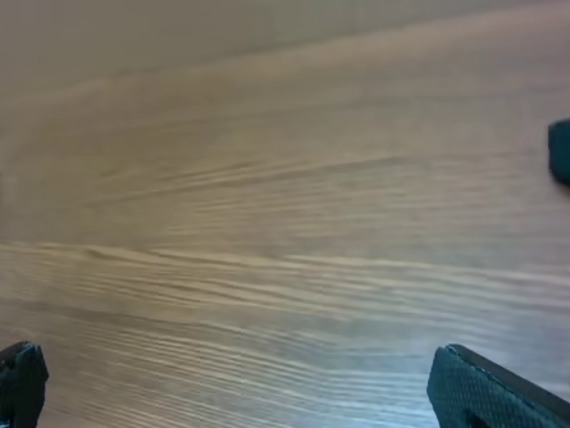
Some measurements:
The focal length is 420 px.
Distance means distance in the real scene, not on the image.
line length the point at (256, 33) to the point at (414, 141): 32.5cm
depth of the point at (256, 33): 61.4cm
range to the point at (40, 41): 69.6cm
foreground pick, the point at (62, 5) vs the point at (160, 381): The point at (160, 381)
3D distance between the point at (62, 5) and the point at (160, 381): 63.2cm
